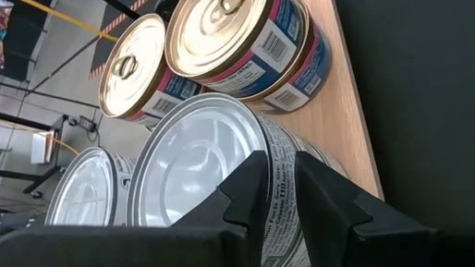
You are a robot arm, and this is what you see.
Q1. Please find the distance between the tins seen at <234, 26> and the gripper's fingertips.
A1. About 3.5 inches from the tins seen at <234, 26>.

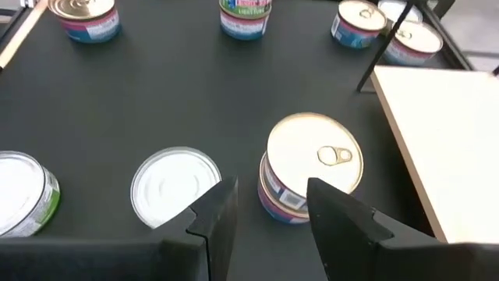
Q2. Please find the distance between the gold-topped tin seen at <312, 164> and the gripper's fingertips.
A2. About 4.6 inches from the gold-topped tin seen at <312, 164>.

